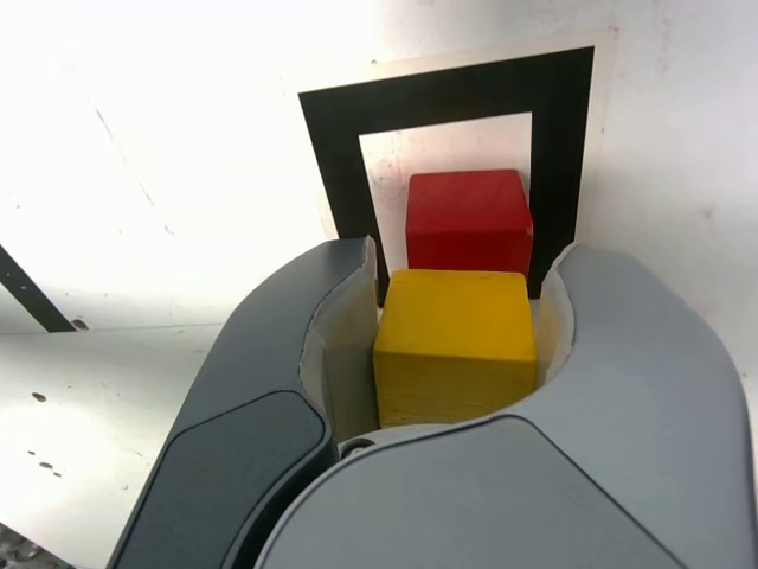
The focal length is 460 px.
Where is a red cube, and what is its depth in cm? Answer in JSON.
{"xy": [468, 221], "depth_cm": 15.0}
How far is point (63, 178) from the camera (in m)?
0.195
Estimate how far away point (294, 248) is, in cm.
20.8
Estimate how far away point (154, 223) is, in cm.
20.7
